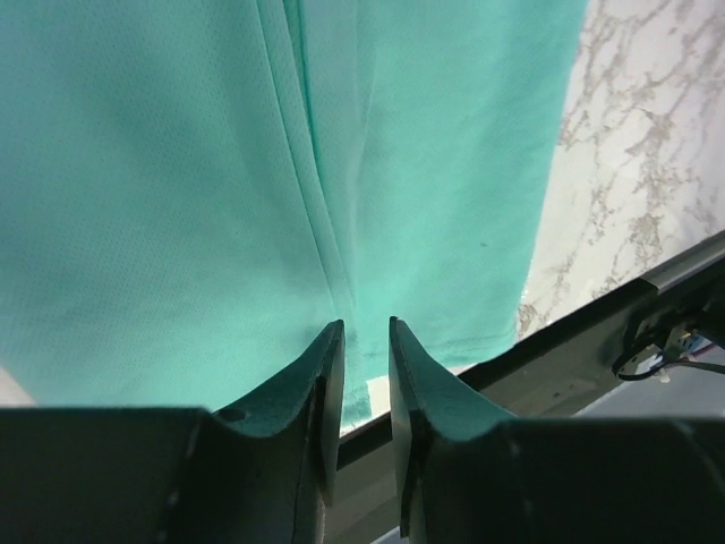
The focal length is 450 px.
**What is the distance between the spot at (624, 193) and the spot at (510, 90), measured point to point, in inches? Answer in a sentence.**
The direct distance between the spot at (624, 193) and the spot at (510, 90) works out to 4.9 inches.

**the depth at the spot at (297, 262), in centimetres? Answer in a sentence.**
Measured from the camera, the spot at (297, 262) is 16.7 centimetres away.

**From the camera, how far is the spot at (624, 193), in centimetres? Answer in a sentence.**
Measured from the camera, the spot at (624, 193) is 25.0 centimetres away.

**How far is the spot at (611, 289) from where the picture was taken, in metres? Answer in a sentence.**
Relative to the camera, the spot at (611, 289) sits at a depth of 0.307 metres.

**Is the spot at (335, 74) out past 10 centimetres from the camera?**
Yes

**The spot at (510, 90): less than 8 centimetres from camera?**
No

